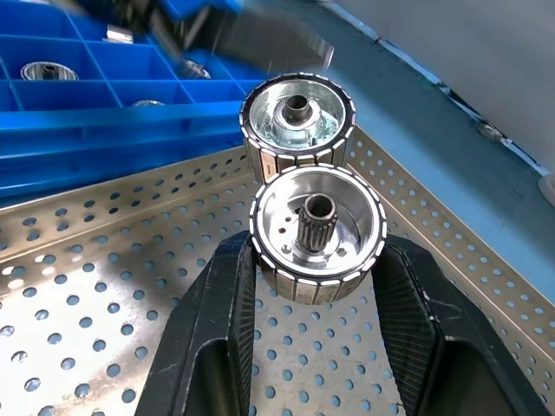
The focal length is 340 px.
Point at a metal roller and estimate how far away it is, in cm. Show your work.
Location: (317, 233)
Opposite edges: (311, 166), (326, 302)
Span in the image = √((326 − 311)² + (302 − 166)²) = 137 px
Actual span ≈ 3.7 cm
Depth = focal length × actual span / span in the image = 340 × 3.7 / 137 = 9.2 cm
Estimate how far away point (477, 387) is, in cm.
5.5
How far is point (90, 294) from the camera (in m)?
0.18
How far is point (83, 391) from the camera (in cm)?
15.4
